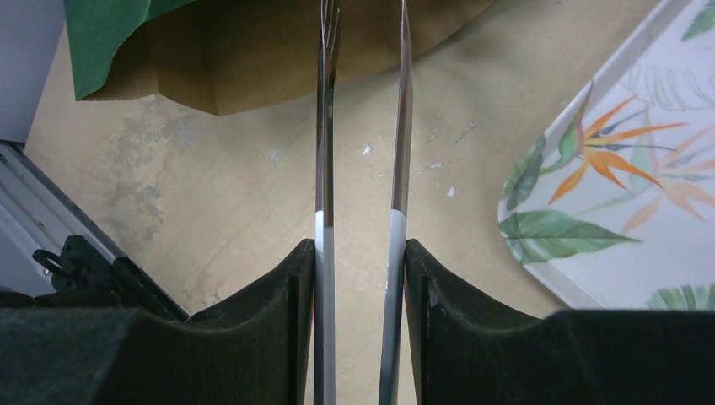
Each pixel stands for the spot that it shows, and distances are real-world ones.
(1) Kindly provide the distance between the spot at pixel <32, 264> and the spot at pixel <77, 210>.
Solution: 10.1 cm
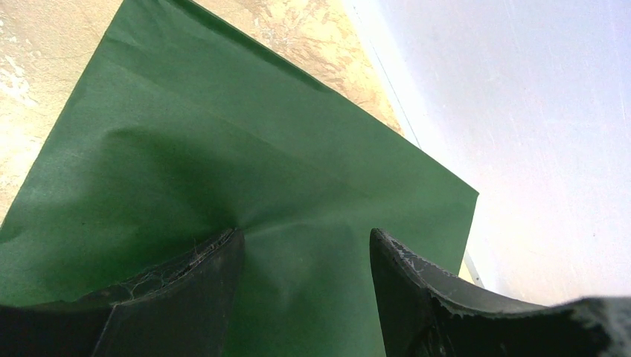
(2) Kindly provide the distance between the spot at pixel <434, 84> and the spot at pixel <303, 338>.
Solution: 24.0 cm
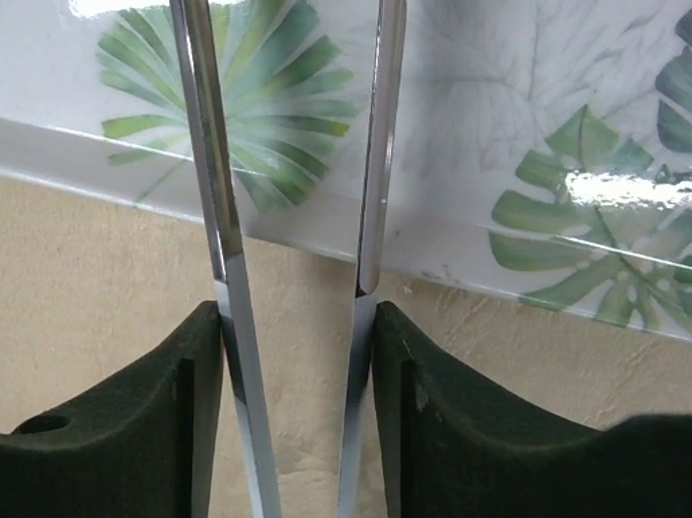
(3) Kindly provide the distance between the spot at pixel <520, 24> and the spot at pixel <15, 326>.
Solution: 19.3 cm
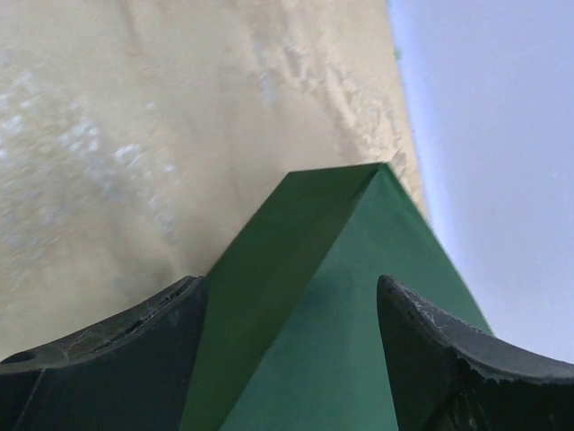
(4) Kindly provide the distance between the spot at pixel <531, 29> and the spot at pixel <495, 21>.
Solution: 2.6 cm
